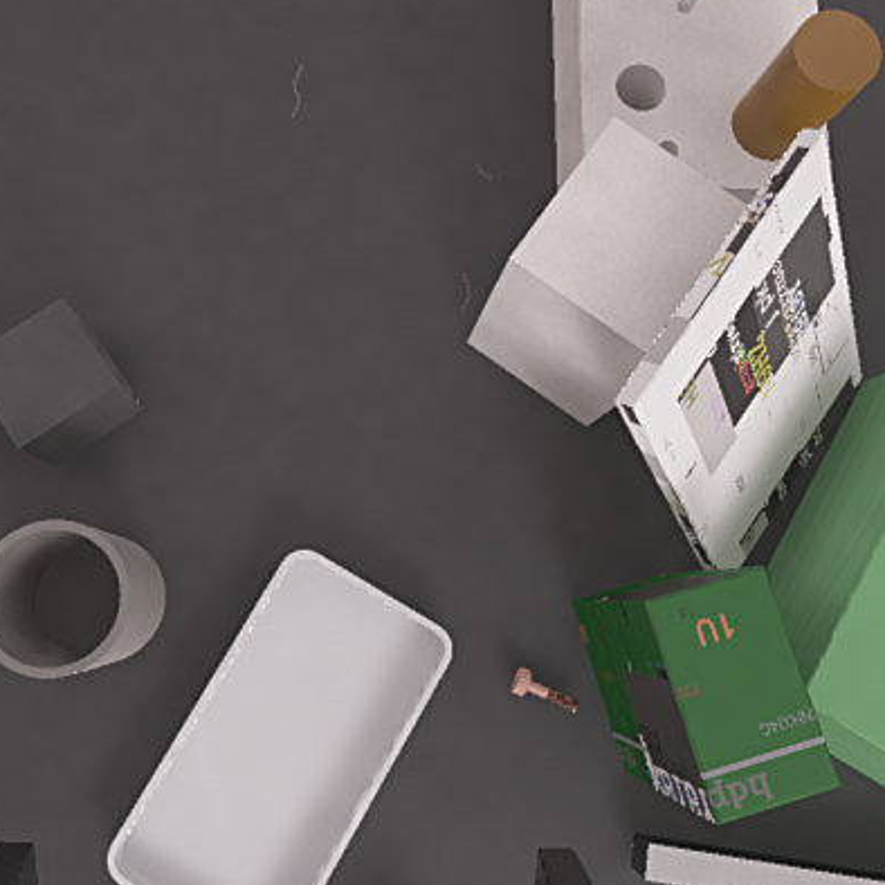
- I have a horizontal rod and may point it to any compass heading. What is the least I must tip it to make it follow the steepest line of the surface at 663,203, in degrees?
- 0°.
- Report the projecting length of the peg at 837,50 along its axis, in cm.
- 4 centimetres.
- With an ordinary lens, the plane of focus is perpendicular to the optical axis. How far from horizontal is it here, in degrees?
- 12°.
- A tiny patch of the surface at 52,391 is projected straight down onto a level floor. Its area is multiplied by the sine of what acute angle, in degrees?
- 90°.
